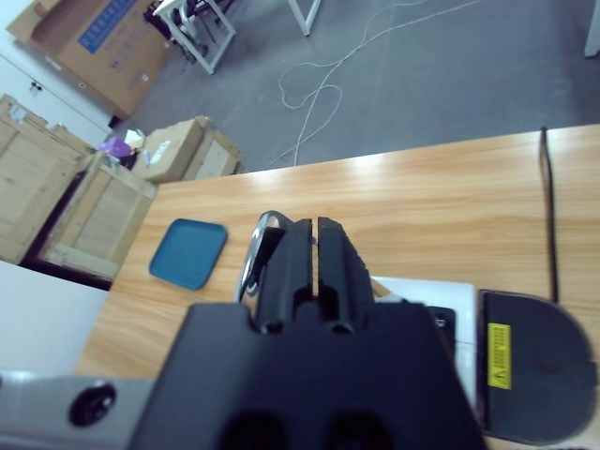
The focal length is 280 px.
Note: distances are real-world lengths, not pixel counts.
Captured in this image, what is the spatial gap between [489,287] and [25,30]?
16.365 ft

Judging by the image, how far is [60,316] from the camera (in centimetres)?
76.2

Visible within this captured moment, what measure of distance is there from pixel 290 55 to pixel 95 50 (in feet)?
9.860

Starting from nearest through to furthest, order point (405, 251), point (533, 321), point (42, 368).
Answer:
point (533, 321) → point (405, 251) → point (42, 368)

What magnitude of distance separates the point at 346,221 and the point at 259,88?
8.068 ft

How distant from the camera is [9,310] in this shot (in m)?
0.667

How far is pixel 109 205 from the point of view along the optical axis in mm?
1033

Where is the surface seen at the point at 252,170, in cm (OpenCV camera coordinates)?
(-40.0, -49.6, 202.8)

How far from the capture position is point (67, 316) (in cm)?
78.0

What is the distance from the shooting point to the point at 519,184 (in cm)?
41.0

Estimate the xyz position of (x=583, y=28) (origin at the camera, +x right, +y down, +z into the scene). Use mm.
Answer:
(1362, -1035, 1274)

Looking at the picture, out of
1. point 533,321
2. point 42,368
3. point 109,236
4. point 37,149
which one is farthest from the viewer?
point 109,236

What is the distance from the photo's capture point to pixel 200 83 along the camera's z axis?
3269 millimetres

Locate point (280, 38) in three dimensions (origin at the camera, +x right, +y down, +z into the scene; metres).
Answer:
(-0.267, -1.987, 2.762)

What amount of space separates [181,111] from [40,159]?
2.699m

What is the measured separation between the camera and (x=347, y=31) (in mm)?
2239

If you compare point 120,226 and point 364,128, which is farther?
point 364,128

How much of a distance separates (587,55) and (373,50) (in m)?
1.223

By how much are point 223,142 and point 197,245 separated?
96.2 centimetres

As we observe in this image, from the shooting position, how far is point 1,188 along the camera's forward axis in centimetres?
76.6

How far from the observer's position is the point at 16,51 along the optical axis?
3.091 m

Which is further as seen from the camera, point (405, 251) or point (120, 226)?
point (120, 226)

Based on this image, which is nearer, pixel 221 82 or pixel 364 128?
pixel 364 128
